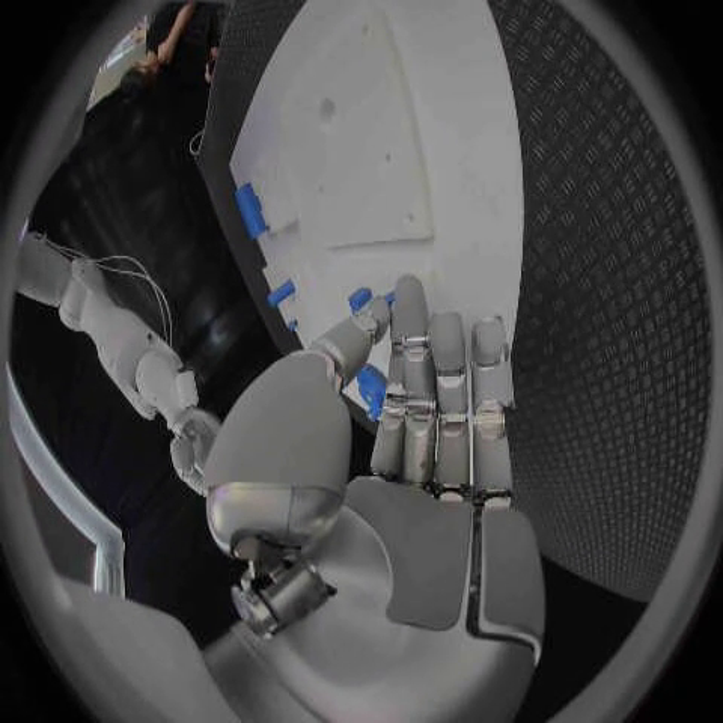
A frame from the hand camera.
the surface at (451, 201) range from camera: 91 mm.
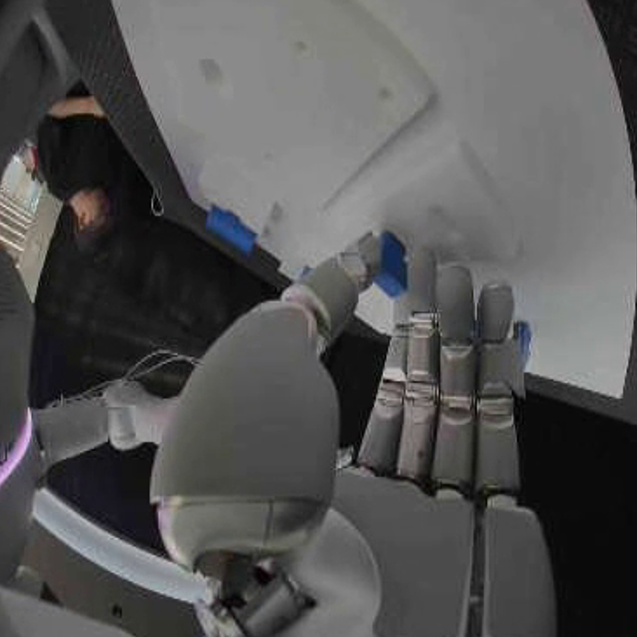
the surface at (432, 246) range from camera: 115 mm.
